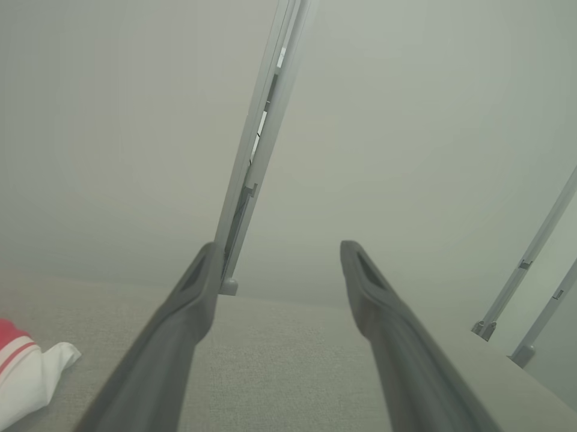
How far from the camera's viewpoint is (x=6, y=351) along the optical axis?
20.9 centimetres

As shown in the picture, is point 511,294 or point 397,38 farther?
point 511,294

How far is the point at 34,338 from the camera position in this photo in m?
0.275

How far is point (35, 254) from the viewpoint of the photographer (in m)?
0.609

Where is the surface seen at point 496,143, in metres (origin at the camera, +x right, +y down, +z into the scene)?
(0.589, -0.207, 0.825)

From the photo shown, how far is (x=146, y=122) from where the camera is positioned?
587 millimetres

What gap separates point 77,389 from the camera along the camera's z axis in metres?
0.240

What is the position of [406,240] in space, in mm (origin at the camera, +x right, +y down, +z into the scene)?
(353, 74, 871)

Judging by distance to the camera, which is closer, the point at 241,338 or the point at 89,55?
the point at 241,338

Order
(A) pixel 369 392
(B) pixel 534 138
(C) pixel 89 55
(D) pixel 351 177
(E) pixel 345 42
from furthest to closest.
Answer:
1. (B) pixel 534 138
2. (D) pixel 351 177
3. (E) pixel 345 42
4. (C) pixel 89 55
5. (A) pixel 369 392

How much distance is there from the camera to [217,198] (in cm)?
67.9

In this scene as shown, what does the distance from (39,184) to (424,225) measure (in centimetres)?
94.8

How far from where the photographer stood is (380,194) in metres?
0.795

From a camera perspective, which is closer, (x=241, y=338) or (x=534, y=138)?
(x=241, y=338)

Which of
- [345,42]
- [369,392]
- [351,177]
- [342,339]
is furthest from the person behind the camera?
[351,177]

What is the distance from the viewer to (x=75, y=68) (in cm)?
52.6

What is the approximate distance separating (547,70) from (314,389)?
1.008 m

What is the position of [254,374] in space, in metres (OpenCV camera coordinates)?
(-0.038, 0.179, 0.321)

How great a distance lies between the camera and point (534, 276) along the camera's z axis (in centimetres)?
99.7

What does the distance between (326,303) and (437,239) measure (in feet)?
1.298

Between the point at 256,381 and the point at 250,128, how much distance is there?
0.507 meters

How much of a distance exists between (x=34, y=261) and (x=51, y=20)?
473mm

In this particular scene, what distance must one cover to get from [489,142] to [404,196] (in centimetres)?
28.7
